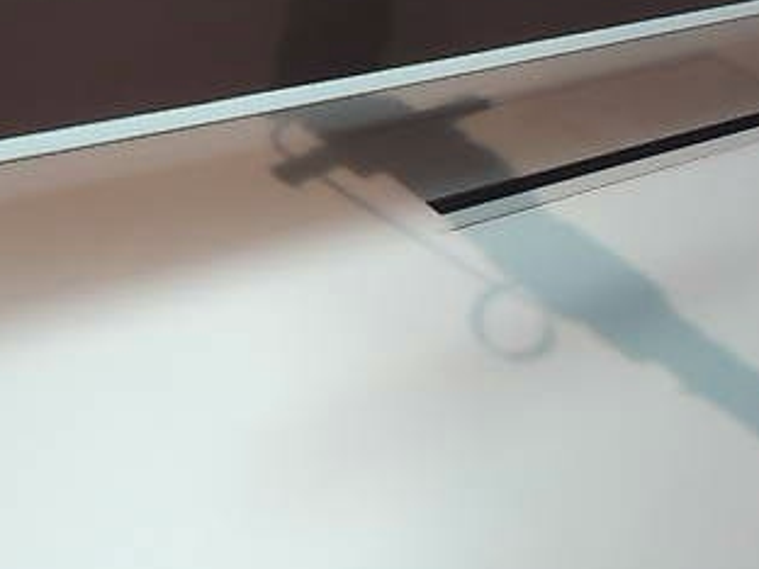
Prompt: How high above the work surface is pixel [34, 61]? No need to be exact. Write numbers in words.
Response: seven centimetres

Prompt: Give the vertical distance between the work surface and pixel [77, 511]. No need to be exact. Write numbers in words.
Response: zero centimetres

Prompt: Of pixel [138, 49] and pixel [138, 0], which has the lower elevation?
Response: pixel [138, 49]

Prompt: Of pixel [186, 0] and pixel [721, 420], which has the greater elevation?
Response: pixel [186, 0]

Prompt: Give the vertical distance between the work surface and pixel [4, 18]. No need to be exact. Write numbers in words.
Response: nine centimetres

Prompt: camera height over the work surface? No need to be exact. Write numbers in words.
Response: thirty-three centimetres

